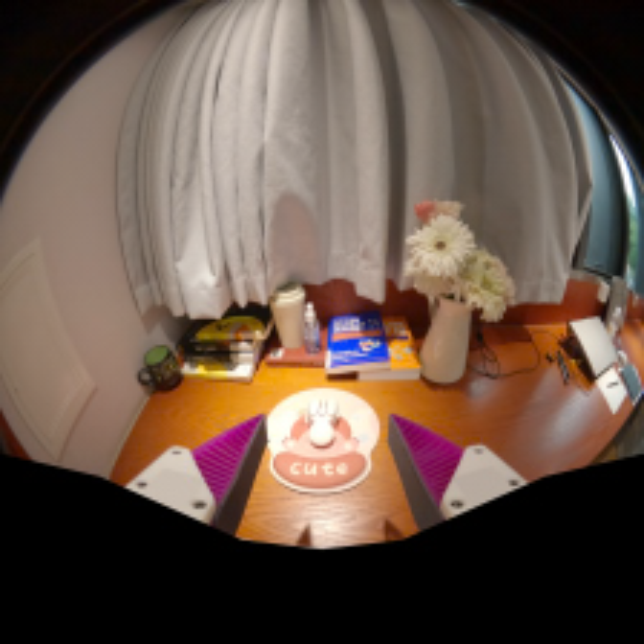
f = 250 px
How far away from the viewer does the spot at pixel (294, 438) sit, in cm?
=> 45.0cm
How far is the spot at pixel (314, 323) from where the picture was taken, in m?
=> 0.587m
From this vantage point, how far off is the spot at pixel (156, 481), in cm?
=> 6.6cm
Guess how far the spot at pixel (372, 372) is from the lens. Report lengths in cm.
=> 55.6cm
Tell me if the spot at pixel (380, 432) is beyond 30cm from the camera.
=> yes
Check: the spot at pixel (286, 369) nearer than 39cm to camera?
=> no
